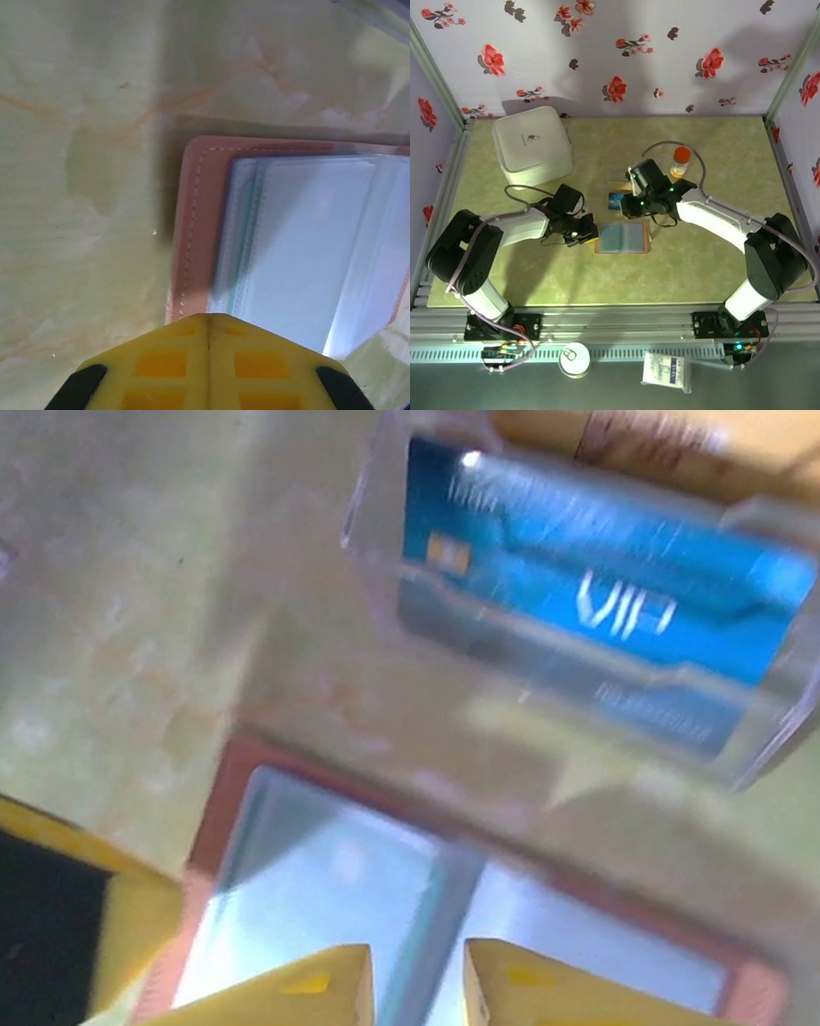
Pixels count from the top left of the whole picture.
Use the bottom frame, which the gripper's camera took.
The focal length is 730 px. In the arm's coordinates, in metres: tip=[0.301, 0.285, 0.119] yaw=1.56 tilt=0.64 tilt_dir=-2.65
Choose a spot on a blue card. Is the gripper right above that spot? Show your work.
Blue card: at (604, 588)
Going straight down, the gripper lands at: (546, 877)
Error right in the image ≈ 0.020 m
Error up in the image ≈ 0.065 m
Image right, in the arm's axes = (cos(yaw), sin(yaw)) = (cos(1.56), sin(1.56)) = (0.011, 1.000)
Image up, in the arm's axes = (-sin(yaw), cos(yaw)) = (-1.000, 0.011)
Move = error right · image right + error up · image up = 0.020 · (0.011, 1.000) + 0.065 · (-1.000, 0.011) = (-0.065, 0.021) m
New position = tip + move = (0.301, 0.285) + (-0.065, 0.021) = (0.236, 0.306) m
Length of the move = √((-0.065)² + 0.021²) = 0.068 m
Lined up (within 0.02 m)? 0.068 ≥ 0.02, so no
